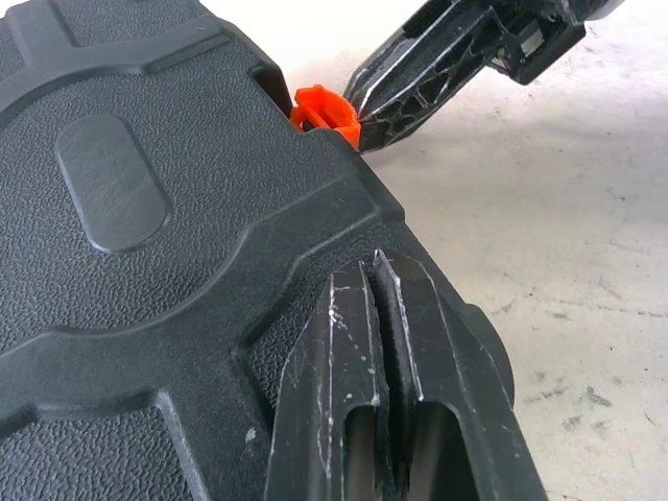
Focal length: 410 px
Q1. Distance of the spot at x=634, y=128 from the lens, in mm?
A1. Roughly 185 millimetres.

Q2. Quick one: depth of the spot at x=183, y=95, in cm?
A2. It's 12.8 centimetres away.

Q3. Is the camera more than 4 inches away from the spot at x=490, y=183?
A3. yes

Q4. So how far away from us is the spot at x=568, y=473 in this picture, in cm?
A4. About 11.8 centimetres.

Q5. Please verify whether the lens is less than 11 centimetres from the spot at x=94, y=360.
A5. yes

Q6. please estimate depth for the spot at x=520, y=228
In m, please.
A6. 0.159 metres, roughly.

